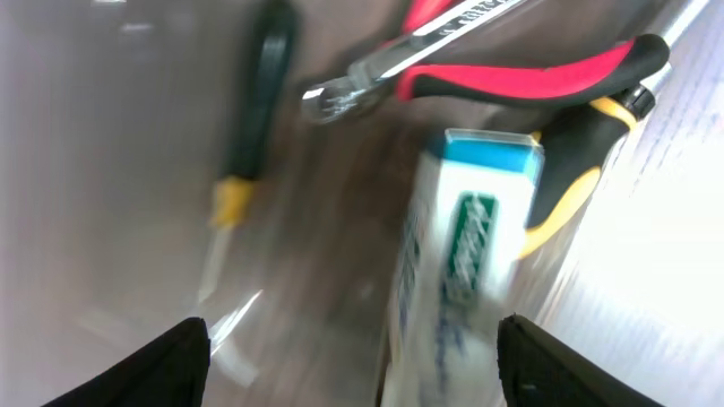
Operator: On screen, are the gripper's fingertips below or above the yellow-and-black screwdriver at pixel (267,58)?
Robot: below
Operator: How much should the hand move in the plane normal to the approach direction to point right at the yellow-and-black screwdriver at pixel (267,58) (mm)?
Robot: 41 millimeters to the left, 59 millimeters up
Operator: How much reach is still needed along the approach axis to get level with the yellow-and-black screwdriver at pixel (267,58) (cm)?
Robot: roughly 9.8 centimeters
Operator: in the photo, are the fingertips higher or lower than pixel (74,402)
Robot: higher
